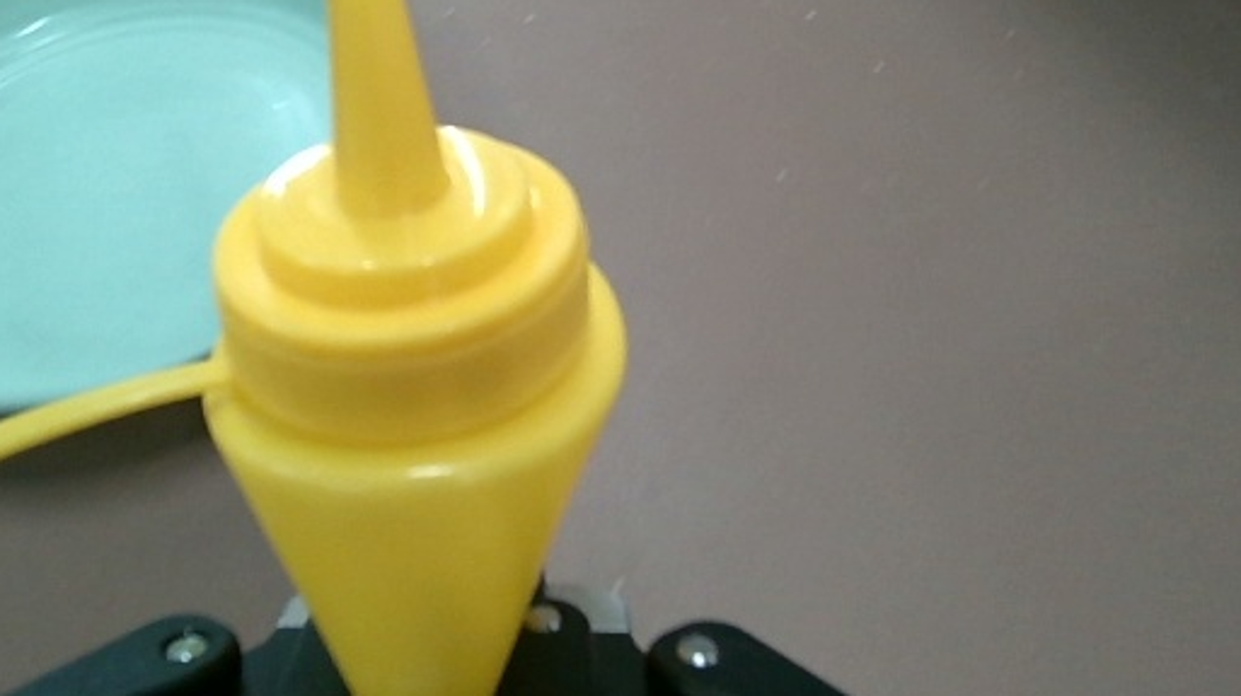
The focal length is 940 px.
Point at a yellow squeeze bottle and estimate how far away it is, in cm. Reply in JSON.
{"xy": [422, 346], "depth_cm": 9.2}
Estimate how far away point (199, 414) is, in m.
0.26
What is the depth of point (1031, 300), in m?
0.28
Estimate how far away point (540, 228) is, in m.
0.10
